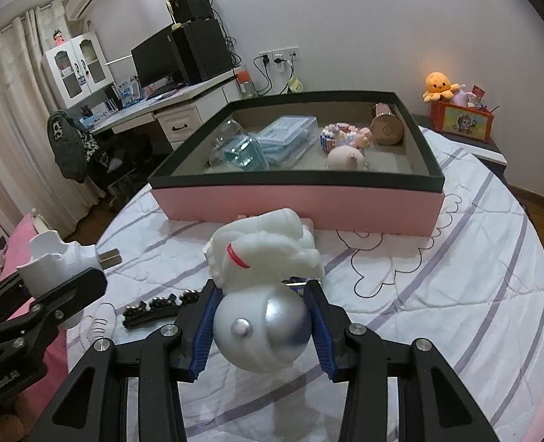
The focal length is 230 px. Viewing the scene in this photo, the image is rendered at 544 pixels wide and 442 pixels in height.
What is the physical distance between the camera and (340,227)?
0.633 ft

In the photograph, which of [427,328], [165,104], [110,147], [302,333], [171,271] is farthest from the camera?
[110,147]

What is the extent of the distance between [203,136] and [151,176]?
116mm

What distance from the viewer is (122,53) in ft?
4.472

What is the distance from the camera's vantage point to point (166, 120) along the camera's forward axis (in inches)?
42.55

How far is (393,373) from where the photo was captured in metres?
0.062

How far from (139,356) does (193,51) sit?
133.5 cm

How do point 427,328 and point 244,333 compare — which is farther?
point 427,328

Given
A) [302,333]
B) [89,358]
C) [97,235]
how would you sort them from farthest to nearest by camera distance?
[97,235] → [302,333] → [89,358]

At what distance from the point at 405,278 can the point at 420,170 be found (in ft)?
0.364

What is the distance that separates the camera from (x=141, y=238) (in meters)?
0.245

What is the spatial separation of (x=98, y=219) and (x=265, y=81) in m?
1.868

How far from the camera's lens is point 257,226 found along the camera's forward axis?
3.66 inches

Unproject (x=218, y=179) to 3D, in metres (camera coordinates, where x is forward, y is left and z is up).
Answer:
(0.197, 0.046, 0.036)

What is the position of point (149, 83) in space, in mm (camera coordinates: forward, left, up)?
(1350, 900, 1043)

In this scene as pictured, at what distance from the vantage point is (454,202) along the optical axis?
0.184m

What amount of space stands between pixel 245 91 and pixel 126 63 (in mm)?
1357

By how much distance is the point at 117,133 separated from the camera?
1.377 m

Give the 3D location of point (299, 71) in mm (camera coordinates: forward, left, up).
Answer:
(1146, -168, 866)

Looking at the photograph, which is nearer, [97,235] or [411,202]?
[411,202]

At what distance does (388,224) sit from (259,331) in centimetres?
14.3

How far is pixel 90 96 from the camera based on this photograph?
1.492 metres

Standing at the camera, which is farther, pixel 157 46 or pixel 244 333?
pixel 157 46
